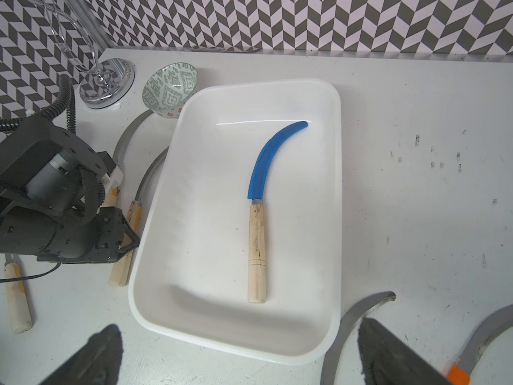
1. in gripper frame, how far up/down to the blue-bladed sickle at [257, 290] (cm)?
Go 14.5 centimeters down.
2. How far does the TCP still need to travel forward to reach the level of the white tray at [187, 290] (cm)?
18.1 centimeters in the pointing direction.
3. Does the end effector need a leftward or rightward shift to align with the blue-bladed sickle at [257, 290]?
From what I can see, right.
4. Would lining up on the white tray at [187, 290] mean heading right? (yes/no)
no
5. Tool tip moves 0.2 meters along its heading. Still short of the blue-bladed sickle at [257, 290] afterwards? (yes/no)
no
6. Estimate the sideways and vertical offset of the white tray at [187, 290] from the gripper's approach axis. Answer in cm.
It's 5.1 centimeters left and 17.1 centimeters down.
